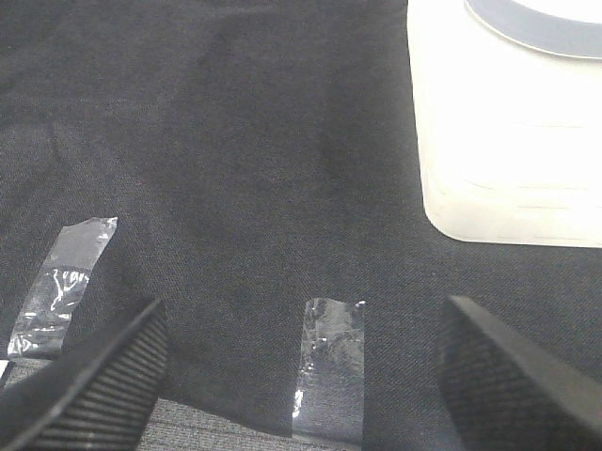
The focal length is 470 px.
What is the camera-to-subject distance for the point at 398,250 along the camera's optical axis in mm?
376

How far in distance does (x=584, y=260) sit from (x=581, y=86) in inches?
7.26

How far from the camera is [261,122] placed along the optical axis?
1.491ft

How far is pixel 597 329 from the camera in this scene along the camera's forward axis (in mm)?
338

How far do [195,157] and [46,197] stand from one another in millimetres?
130

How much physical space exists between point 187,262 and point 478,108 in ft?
0.785

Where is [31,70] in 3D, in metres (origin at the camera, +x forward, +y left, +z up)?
(0.500, 0.284, 0.146)

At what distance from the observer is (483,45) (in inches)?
9.34

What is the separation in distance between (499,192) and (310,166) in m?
0.166

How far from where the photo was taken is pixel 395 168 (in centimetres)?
42.1

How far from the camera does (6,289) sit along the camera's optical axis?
36.3 cm

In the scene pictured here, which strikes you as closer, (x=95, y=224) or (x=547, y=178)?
(x=547, y=178)

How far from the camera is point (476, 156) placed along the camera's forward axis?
295 millimetres

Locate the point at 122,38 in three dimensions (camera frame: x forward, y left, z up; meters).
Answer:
(0.527, 0.198, 0.190)

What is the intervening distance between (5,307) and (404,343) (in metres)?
0.297

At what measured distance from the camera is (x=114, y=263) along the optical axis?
14.74 inches

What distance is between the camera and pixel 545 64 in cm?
22.7

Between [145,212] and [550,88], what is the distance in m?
0.310

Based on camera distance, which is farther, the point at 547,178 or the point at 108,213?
the point at 108,213

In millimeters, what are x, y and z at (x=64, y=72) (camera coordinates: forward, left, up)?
(498, 248, 143)
